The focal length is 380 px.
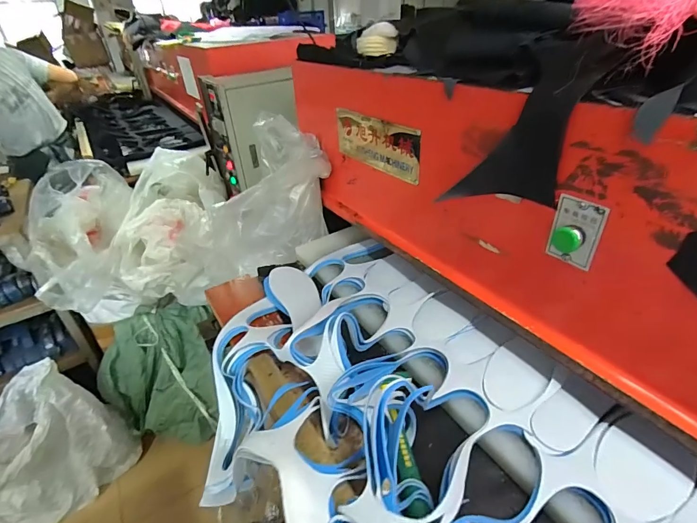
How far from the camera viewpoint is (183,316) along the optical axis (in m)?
1.509

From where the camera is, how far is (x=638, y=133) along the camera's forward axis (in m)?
0.375

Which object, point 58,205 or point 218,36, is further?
point 218,36

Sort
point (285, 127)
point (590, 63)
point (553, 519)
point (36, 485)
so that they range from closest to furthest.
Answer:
1. point (590, 63)
2. point (553, 519)
3. point (285, 127)
4. point (36, 485)

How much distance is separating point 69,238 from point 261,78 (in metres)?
0.943

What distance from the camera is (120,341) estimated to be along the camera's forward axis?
1.459 metres

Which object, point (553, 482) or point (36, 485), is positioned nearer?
point (553, 482)

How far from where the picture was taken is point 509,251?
58.4 cm

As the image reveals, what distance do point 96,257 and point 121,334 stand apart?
1.098 feet

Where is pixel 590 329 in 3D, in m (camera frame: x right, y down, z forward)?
(0.325, 0.091, 0.509)

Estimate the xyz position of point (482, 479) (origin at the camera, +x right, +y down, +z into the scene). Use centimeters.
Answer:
(18.7, 30.6, 53.1)

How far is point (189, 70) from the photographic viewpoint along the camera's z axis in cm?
168.2

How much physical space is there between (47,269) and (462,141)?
1.425m

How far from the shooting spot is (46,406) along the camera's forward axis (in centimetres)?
127.8

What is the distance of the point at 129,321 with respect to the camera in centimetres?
144.9

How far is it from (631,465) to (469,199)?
1.362 feet

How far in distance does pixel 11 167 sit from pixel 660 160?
2.401 m

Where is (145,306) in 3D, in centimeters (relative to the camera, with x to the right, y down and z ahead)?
(-78.6, 17.5, 146.6)

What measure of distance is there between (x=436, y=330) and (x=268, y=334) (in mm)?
306

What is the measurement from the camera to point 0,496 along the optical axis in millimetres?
1323

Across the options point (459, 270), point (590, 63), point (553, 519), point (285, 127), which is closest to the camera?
point (590, 63)

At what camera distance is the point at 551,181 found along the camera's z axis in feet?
1.547

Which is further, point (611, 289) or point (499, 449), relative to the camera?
point (499, 449)
